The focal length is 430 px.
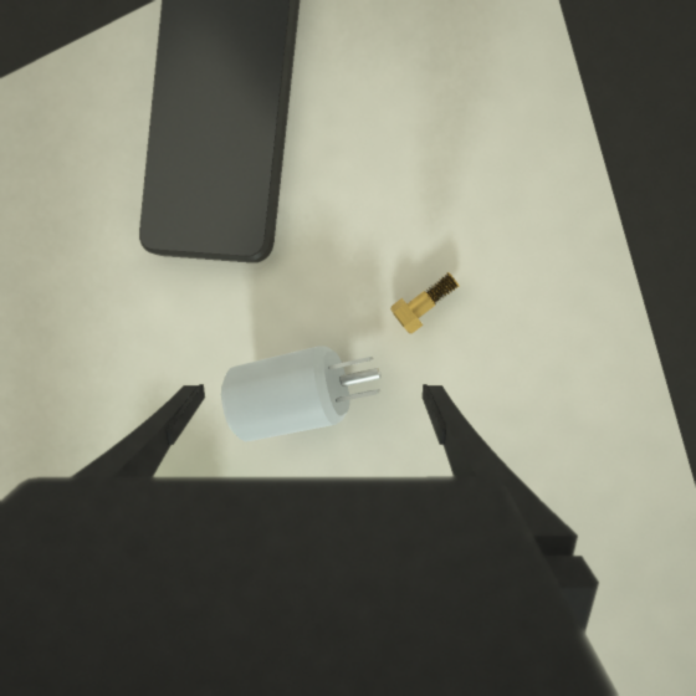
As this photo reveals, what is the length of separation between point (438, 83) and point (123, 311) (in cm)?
18.0

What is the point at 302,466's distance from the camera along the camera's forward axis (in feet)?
0.633

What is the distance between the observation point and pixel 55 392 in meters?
0.225

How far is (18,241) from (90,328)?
0.067m

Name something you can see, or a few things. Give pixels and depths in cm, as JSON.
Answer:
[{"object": "phone", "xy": [218, 128], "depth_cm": 19.3}, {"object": "bolt", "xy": [423, 303], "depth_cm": 17.0}, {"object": "plug", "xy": [291, 393], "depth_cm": 15.6}]

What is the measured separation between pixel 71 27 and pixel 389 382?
24.6 centimetres

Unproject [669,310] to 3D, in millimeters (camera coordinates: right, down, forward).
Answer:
(120, -14, 159)

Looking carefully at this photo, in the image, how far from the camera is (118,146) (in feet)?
0.707

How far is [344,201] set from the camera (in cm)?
18.8

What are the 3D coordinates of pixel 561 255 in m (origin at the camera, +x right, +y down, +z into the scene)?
(0.084, -0.036, 0.168)

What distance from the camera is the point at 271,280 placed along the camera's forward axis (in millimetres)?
196

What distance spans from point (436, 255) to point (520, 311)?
0.041 metres

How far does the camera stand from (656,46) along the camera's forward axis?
0.526 feet

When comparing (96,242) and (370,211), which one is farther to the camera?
(96,242)

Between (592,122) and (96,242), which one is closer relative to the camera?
(592,122)

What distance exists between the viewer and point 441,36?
178 mm

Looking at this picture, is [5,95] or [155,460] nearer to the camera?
[155,460]

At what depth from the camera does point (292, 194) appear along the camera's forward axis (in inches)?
7.63
